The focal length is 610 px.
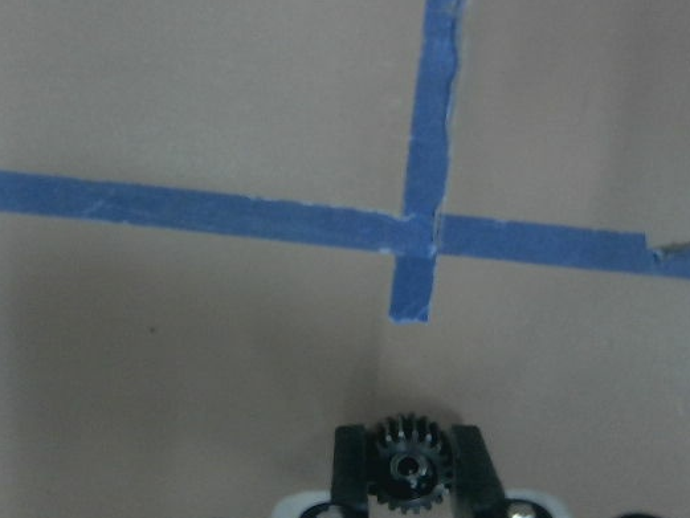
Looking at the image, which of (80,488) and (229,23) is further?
(80,488)

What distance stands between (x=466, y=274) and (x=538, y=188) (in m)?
0.027

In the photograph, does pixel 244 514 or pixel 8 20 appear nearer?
pixel 8 20

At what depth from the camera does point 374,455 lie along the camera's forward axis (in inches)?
5.75

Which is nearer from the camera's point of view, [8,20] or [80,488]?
[8,20]

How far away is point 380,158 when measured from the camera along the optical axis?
146mm

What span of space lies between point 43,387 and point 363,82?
111 mm

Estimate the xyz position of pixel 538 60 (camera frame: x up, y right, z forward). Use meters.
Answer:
(0.046, 0.045, 0.140)

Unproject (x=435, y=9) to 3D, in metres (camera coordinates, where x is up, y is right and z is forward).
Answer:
(0.057, 0.021, 0.139)

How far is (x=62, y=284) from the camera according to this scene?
154mm

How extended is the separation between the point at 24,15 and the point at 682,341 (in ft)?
0.578

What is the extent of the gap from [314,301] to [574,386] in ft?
0.225

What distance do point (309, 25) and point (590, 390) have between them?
112 millimetres

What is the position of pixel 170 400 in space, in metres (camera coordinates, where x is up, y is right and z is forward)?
(-0.036, -0.044, 0.159)

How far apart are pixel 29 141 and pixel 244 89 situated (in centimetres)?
5.3

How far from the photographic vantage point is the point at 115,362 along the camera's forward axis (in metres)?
0.157

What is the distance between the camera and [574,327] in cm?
15.1

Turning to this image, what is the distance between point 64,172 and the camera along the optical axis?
14.9cm

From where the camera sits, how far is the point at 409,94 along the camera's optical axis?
0.143 meters

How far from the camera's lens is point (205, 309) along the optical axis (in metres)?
0.154

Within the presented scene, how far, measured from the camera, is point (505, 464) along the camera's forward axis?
0.520ft
